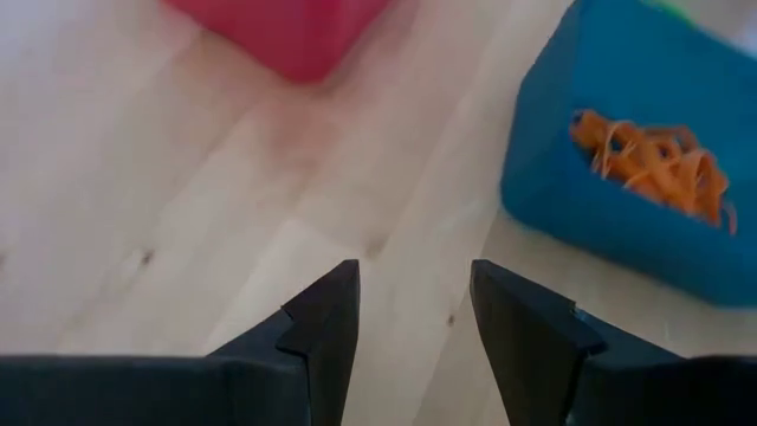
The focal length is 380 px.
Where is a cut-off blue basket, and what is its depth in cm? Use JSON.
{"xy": [629, 64], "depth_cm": 23.2}
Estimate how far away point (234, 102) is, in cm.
19.6
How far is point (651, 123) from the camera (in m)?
0.260
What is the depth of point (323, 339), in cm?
6.6
